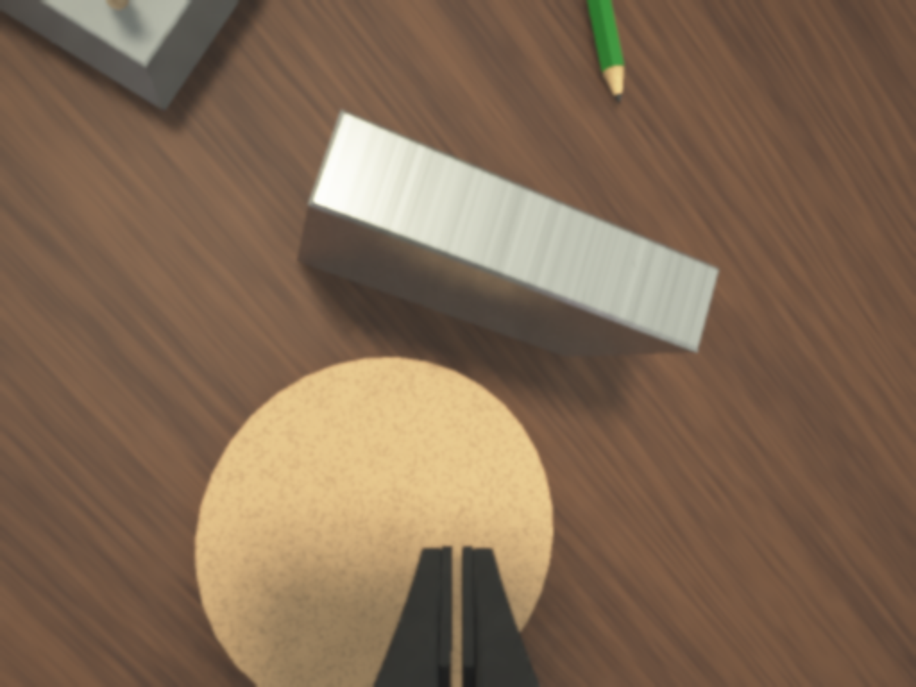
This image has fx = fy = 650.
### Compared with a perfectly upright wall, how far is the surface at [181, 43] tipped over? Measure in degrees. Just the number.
0

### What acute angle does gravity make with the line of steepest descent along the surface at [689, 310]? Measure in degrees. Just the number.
90

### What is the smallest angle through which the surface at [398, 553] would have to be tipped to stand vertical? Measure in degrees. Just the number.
90

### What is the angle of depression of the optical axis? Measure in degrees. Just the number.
74

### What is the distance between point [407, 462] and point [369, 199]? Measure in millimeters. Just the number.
81

